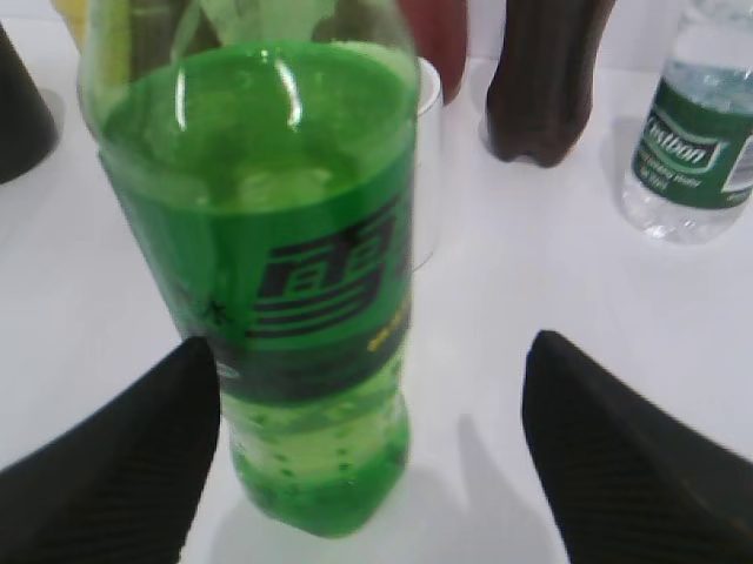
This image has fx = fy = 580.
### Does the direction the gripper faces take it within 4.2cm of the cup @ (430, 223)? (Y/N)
Y

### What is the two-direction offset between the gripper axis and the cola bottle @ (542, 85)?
right by 8.2cm, up by 3.6cm

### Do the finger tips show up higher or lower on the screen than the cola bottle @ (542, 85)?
lower

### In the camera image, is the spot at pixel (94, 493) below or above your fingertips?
below

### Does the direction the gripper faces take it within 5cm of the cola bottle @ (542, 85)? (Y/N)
N

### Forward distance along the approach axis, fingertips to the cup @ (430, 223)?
12.2cm

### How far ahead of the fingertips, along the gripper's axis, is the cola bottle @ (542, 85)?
17.5cm

